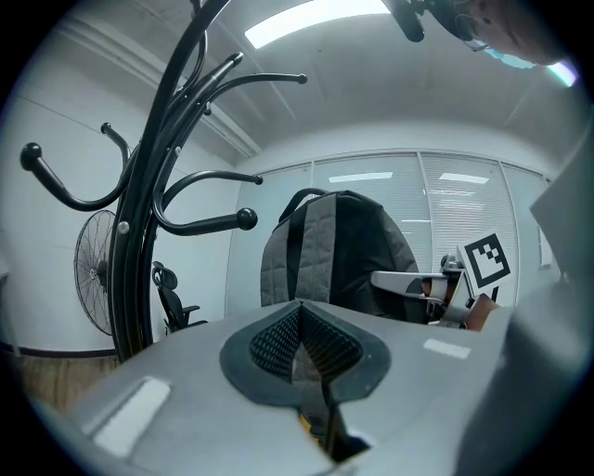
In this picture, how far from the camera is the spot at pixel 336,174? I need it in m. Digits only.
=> 1.336
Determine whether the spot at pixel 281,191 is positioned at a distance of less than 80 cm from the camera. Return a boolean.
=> False
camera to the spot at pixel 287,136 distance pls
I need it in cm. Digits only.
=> 170.0
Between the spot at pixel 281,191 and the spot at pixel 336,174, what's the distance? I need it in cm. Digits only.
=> 64.1
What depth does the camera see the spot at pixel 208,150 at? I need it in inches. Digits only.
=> 62.7
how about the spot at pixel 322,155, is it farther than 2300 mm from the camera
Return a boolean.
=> False
